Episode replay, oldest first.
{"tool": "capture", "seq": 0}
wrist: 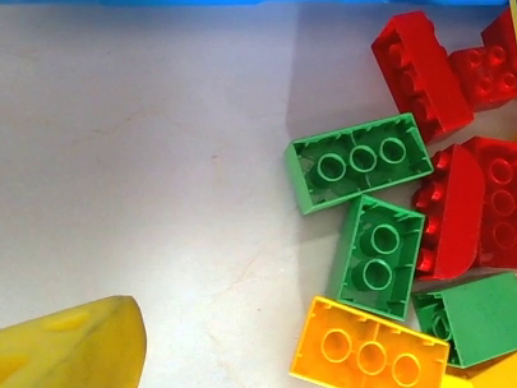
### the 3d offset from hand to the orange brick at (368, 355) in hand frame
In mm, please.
It needs 15 millimeters right, 98 millimeters down and 76 millimeters forward.

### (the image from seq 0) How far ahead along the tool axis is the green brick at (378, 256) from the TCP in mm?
It's 110 millimeters.

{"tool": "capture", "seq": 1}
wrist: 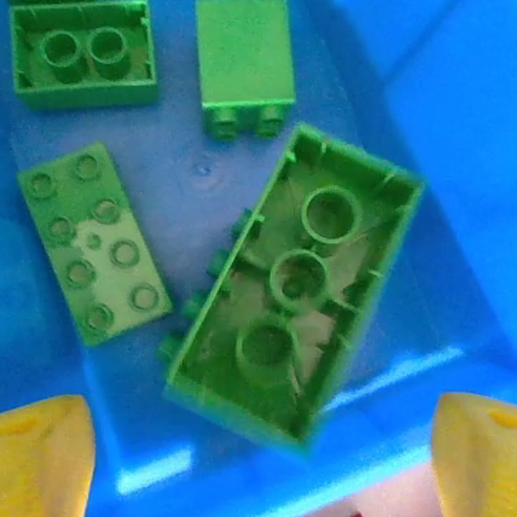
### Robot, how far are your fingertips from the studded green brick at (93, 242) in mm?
109 millimeters, roughly.

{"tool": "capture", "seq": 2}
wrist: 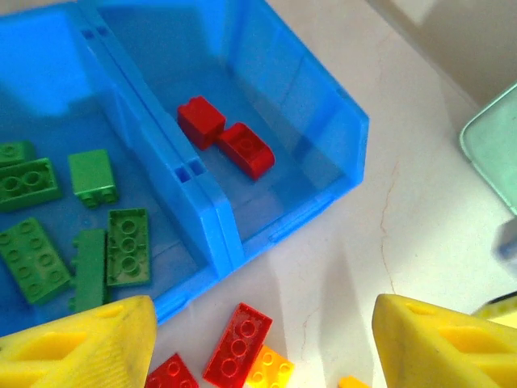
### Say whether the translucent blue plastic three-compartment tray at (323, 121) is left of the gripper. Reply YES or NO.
NO

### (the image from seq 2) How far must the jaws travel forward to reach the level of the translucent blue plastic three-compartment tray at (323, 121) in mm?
226 millimeters.

